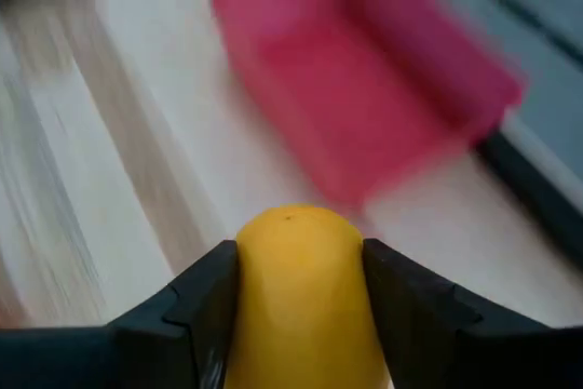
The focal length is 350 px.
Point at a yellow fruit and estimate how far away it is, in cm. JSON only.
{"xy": [295, 286], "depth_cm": 8.8}
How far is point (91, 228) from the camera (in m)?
0.242
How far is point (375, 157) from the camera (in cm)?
25.6
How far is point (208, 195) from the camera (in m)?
0.250
